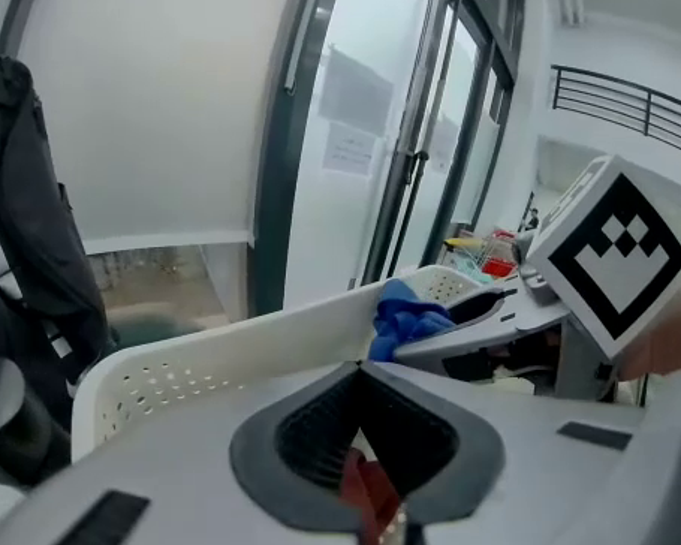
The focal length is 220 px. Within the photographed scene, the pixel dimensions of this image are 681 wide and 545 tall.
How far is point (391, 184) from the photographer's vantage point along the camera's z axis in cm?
126.2

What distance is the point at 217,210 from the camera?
2.579ft

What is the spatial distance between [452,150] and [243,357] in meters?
1.987

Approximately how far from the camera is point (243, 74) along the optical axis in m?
0.576

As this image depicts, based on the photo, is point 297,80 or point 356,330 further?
point 297,80

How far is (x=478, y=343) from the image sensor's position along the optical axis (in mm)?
114

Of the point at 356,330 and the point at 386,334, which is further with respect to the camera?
the point at 356,330

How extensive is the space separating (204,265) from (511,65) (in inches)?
129.79

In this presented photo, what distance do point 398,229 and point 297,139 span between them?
91.8 centimetres

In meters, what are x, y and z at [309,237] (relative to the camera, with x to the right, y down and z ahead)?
(-0.155, -0.172, 1.094)

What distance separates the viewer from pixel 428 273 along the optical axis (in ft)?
0.937

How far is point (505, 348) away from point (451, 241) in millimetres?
2135

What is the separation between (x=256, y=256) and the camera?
3.072 feet

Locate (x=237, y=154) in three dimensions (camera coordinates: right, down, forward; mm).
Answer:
(-381, -420, 721)

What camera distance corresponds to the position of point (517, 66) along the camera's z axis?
1.562 m

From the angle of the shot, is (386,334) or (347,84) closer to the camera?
(386,334)

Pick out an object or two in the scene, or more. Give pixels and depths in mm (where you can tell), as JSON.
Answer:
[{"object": "dark red towel", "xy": [364, 487]}, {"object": "basket wall", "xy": [217, 355], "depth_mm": 128}, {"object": "blue towel", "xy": [409, 319], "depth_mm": 175}]

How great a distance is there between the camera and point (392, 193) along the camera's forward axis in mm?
1287
